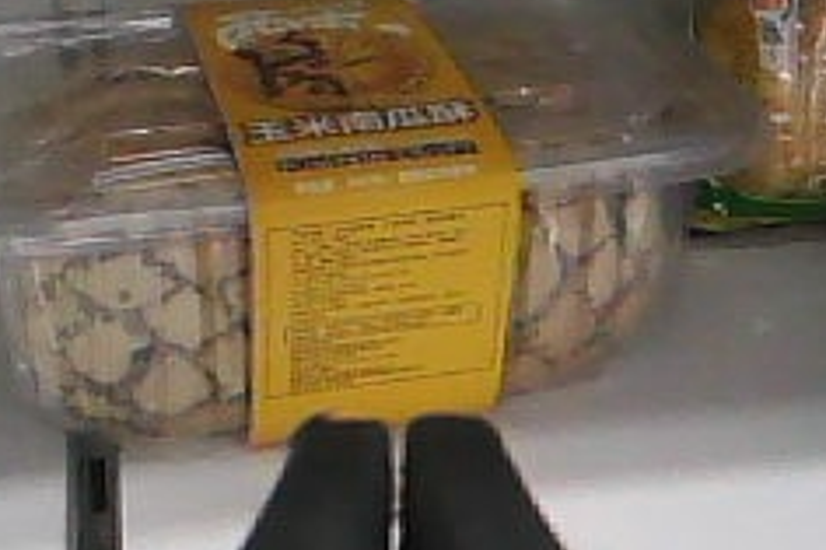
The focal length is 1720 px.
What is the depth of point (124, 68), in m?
0.53
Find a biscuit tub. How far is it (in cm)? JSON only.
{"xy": [68, 141], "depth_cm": 48.7}
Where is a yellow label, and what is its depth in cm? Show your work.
Position in the image: (379, 166)
Edges: (250, 221), (520, 178)
Apparent span = √((520 − 250)² + (221 − 178)²) = 273 px
Actual span ≈ 7.6 cm
Depth = focal length × actual span ÷ apparent span = 1720 × 7.6 ÷ 273 = 47.9 cm
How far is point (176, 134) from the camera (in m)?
0.49
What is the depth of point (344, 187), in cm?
45.5
